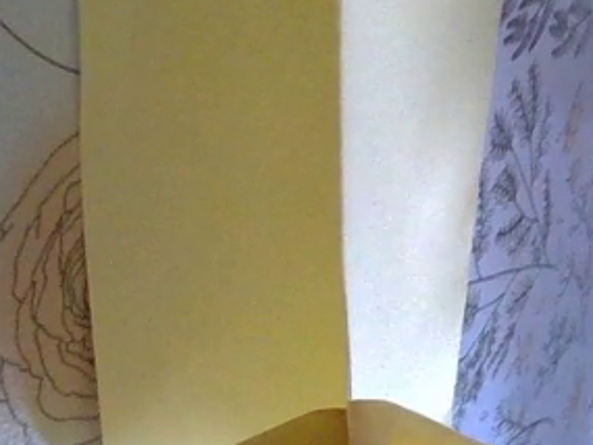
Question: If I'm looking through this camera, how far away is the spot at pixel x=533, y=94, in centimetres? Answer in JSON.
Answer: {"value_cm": 18.9}

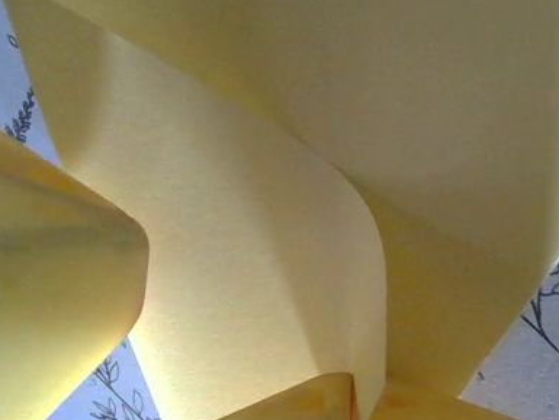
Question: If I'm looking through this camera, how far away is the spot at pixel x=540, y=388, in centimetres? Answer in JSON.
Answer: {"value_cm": 7.7}

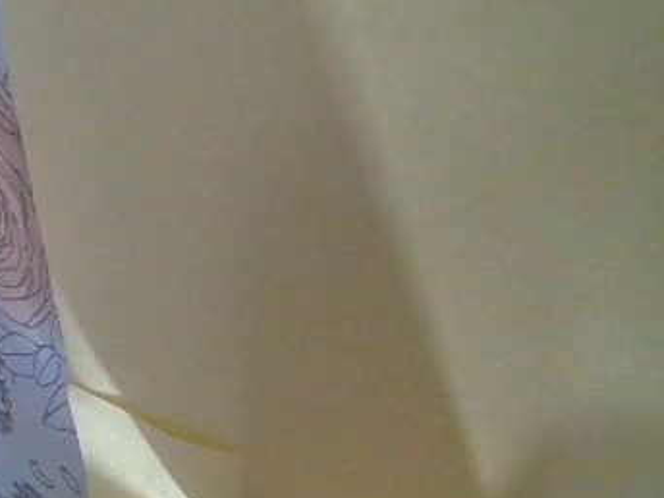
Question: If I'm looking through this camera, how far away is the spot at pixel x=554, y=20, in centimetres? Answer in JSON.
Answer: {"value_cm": 5.2}

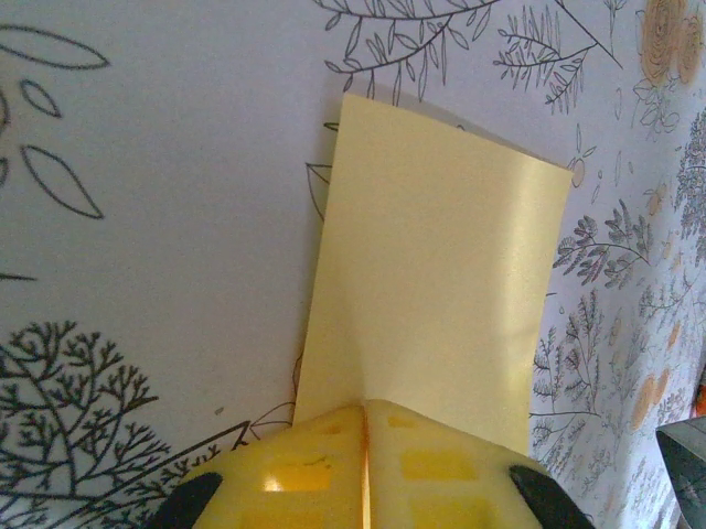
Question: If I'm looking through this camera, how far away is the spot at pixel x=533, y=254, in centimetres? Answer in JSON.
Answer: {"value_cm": 12.7}

